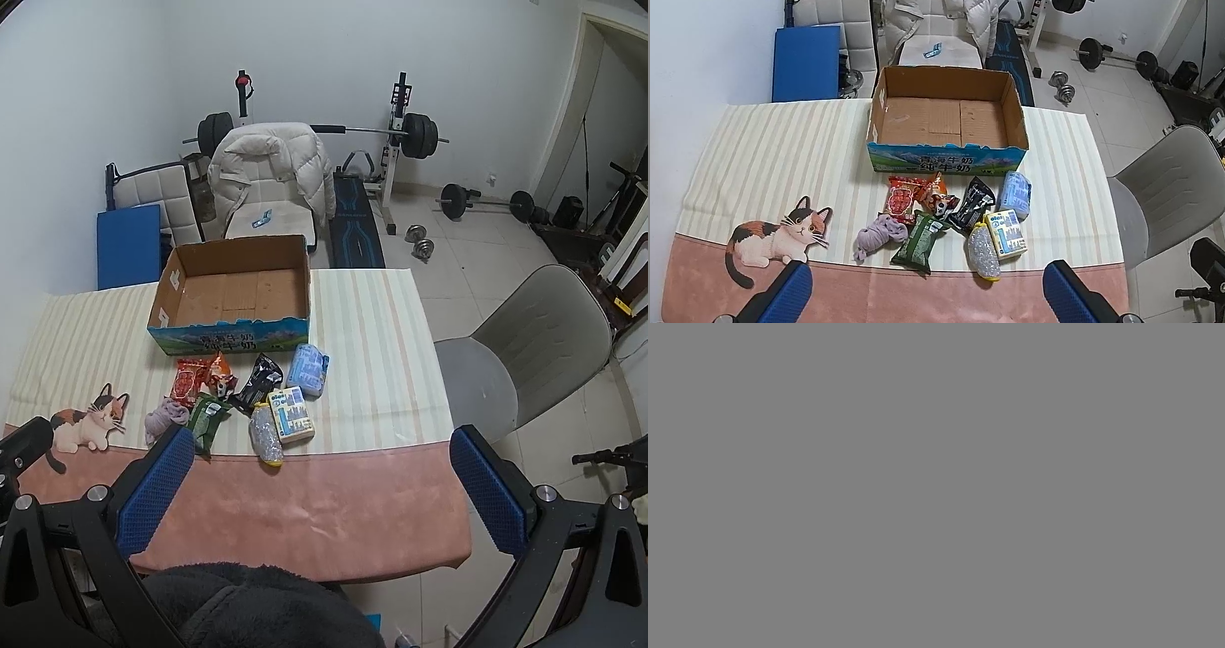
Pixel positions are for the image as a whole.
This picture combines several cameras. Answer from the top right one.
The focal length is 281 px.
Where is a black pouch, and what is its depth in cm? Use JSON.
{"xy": [972, 210], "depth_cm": 55.2}
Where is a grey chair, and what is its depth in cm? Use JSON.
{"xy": [1167, 190], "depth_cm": 74.4}
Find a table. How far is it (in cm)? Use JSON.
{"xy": [926, 322], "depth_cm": 46.2}
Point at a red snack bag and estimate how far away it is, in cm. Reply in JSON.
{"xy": [900, 200], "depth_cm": 55.3}
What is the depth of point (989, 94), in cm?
70.1
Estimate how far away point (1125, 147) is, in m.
1.55
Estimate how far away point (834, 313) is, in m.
0.46
